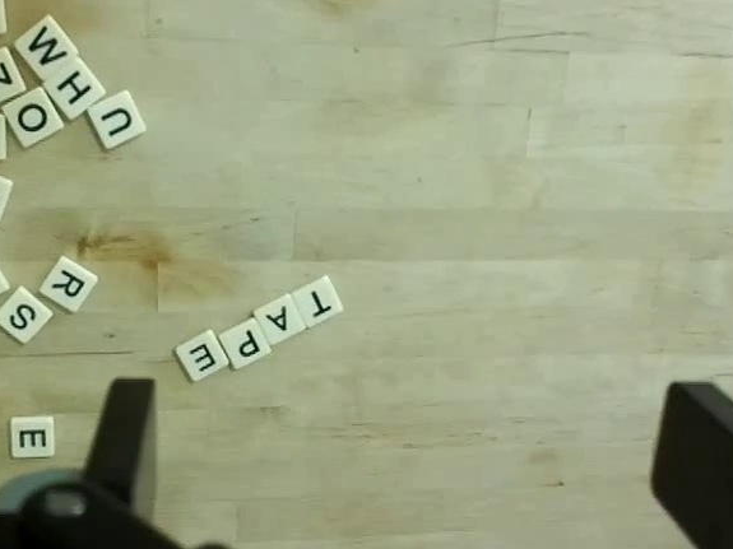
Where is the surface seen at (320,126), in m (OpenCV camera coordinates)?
(-0.021, -0.064, 0.409)

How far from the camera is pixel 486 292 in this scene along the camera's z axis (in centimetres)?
45.1

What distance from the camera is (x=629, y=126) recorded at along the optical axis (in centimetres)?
45.2

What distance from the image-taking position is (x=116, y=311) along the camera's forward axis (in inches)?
15.76

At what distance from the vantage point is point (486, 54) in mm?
423

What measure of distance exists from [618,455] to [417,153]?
192mm

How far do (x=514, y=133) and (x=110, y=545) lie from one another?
1.178ft

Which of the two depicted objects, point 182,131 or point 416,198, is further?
point 416,198

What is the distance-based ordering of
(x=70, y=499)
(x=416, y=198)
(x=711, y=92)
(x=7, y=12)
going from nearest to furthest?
(x=70, y=499), (x=7, y=12), (x=416, y=198), (x=711, y=92)

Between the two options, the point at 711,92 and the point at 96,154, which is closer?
the point at 96,154

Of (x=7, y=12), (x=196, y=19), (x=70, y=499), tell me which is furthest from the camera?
(x=196, y=19)

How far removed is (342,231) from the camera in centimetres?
42.3

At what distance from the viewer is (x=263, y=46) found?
1.291ft

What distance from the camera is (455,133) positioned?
1.403 feet

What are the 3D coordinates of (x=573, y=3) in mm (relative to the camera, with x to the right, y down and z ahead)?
(87, -117, 429)

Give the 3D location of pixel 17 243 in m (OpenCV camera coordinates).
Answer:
(-0.147, -0.013, 0.381)

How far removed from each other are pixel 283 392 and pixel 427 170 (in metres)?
0.121

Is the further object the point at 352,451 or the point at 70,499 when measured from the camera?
the point at 352,451

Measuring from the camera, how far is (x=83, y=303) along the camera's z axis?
0.395 m

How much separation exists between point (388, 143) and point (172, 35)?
10.4 centimetres

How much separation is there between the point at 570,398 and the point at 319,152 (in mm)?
179

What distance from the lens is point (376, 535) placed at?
46.6 centimetres

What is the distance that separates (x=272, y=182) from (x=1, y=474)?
17.9cm
